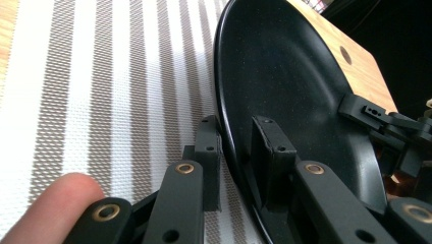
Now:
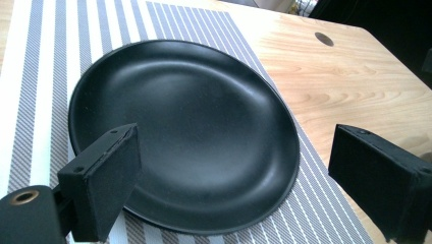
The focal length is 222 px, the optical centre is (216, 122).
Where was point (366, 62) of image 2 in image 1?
[371, 90]
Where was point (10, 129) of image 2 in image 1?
[39, 70]
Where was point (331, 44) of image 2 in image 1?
[350, 62]
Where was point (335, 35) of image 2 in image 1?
[353, 54]
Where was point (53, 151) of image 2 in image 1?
[93, 117]
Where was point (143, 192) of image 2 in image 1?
hidden
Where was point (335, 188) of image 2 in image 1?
hidden
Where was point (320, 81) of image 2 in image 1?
hidden
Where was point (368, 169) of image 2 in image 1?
on the gripper
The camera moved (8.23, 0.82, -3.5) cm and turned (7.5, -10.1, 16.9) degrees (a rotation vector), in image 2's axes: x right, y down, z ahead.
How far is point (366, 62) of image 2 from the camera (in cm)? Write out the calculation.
Match in image 1: (371, 90)
Lens distortion: small
With the camera's turn undone = (371, 90) rotated by (-7.5, 10.1, -16.9) degrees = (417, 61)
Disparity in x = 417 − 366 = 51 px
Pixels from centre = 417 − 216 = 201 px
Depth = (focal length × move right − pixels from centre × move ahead) / disparity = (222 × 8.23 − 201 × (-3.5)) / 51 = (1827.06 − (-703.5)) / 51 = 2530.56 / 51 = 49.6 cm
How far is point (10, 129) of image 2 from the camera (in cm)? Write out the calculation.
Match in image 1: (39, 70)
Lens distortion: small
With the camera's turn undone = (39, 70) rotated by (-7.5, 10.1, -16.9) degrees = (94, 145)
Disparity in x = 94 − 10 = 84 px
Pixels from centre = 94 − 216 = -122 px
Depth = (focal length × move right − pixels from centre × move ahead) / disparity = (222 × 8.23 − (-122) × (-3.5)) / 84 = (1827.06 − 427) / 84 = 1400.06 / 84 = 16.7 cm
